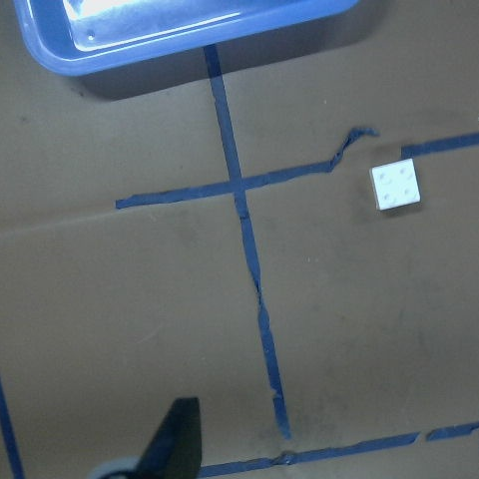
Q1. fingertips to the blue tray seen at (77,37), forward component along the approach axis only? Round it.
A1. 23 centimetres.

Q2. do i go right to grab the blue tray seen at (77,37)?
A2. No.

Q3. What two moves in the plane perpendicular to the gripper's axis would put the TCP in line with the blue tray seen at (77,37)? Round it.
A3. 19 centimetres left, then 19 centimetres up.

